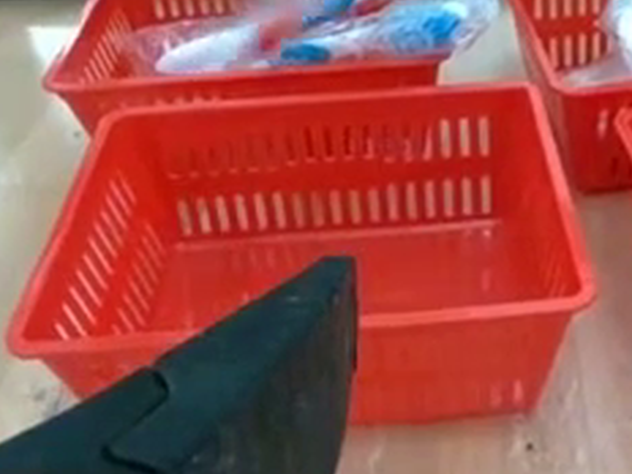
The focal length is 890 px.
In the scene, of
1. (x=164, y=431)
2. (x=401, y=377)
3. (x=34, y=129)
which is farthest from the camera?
(x=34, y=129)

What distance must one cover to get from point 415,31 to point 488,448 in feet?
0.49

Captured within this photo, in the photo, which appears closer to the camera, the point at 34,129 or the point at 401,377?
the point at 401,377

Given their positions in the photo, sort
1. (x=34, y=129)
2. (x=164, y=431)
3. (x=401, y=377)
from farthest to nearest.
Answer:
(x=34, y=129), (x=401, y=377), (x=164, y=431)

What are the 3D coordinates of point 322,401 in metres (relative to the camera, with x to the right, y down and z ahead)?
(0.001, 0.016, 0.093)

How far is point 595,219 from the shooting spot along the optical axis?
0.33 metres

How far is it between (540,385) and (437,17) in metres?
0.14

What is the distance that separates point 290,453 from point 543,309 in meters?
0.15

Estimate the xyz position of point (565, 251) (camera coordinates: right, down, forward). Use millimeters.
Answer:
(71, 4, 245)

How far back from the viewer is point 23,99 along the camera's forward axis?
449 millimetres

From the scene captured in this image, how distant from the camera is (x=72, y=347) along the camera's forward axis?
240 mm

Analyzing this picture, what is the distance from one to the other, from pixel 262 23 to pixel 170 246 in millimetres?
98

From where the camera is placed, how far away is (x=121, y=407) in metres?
0.07

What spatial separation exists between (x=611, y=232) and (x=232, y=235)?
0.468 feet

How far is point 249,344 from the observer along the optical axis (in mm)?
82

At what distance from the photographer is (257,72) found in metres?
0.33

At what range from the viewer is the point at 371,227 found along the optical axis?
33.7 cm

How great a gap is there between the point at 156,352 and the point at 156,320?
0.08 m

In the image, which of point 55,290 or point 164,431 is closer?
point 164,431

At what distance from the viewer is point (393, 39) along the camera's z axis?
32.4 centimetres

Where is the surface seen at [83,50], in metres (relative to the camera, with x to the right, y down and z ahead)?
(-0.092, -0.076, 0.372)

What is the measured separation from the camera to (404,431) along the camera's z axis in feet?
0.89

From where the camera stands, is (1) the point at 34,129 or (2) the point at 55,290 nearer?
(2) the point at 55,290
